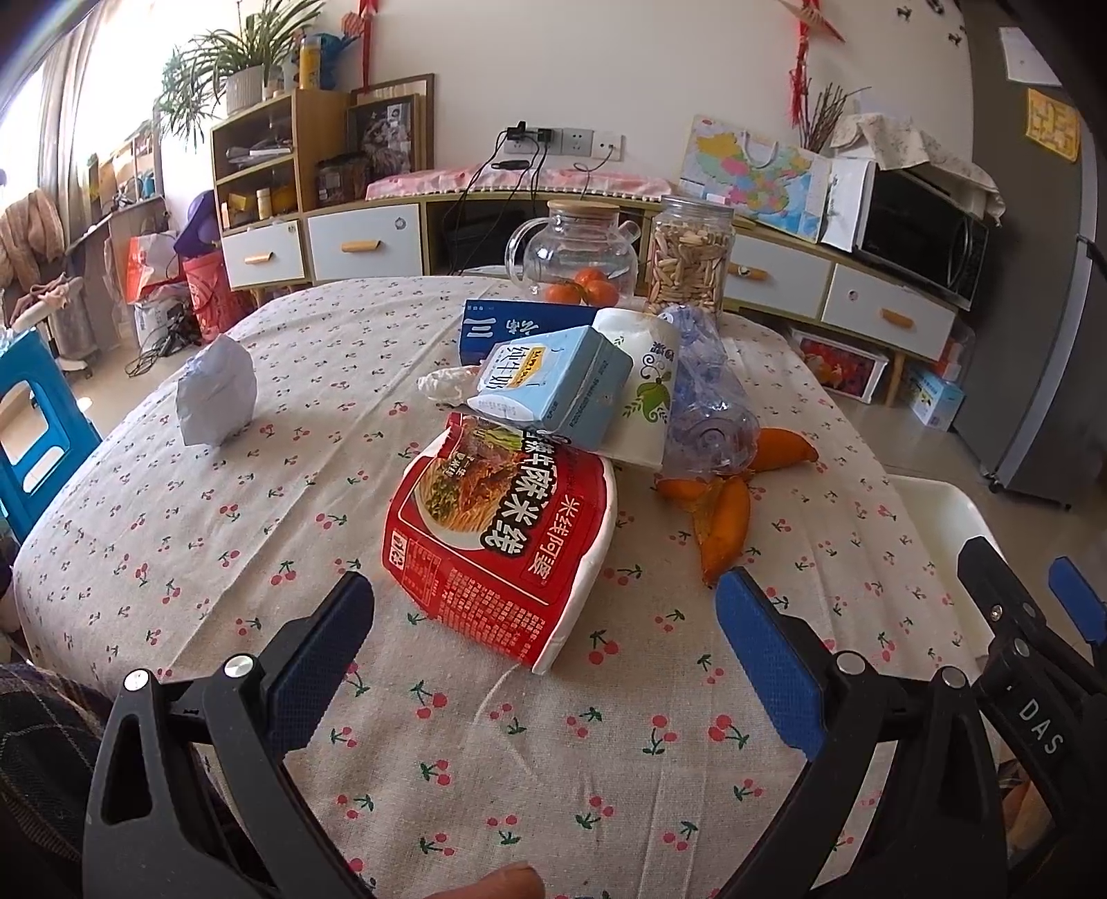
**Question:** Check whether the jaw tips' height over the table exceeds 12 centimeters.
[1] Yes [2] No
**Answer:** [2]

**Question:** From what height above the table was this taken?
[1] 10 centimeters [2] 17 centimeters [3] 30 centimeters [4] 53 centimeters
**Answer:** [2]

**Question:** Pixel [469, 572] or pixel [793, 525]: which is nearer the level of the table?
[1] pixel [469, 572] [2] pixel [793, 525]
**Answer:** [2]

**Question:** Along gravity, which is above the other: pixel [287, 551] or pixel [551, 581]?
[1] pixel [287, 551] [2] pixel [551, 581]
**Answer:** [2]

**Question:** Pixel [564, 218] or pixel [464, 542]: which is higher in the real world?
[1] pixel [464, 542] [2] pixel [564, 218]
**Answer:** [2]

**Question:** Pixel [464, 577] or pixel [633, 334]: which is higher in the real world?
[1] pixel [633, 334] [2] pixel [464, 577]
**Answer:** [1]

